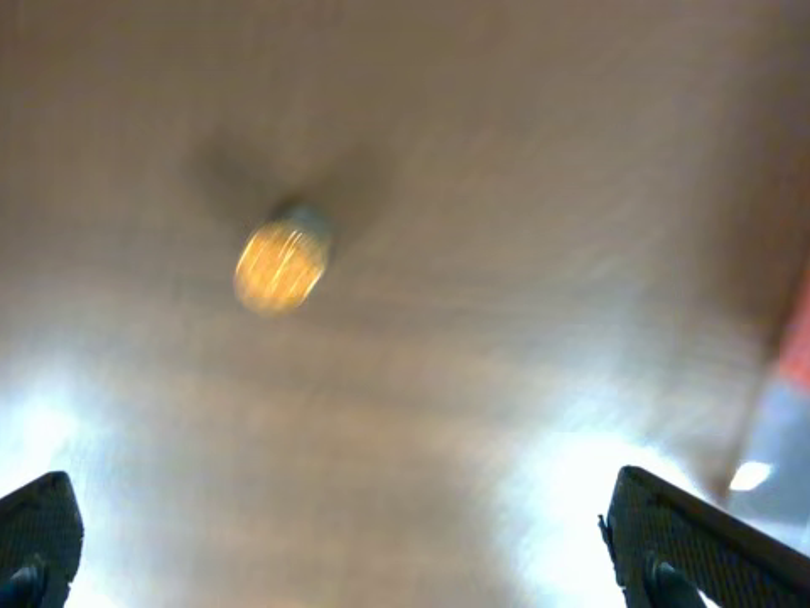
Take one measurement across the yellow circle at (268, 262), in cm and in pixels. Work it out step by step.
True size ≈ 3.7 cm
Edges: (245, 248), (309, 289)
Apparent size = √((309 − 245)² + (289 − 248)²) = 76 px
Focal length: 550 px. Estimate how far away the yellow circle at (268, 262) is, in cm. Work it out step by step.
Depth = focal length × true size ÷ apparent size = 550 × 3.7 ÷ 76 = 26.8 cm
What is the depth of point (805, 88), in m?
0.282
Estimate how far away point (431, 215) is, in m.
0.312
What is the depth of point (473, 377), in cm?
33.8
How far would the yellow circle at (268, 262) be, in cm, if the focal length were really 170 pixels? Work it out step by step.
Depth = focal length × true size ÷ apparent size = 170 × 3.7 ÷ 76 = 8.3 cm
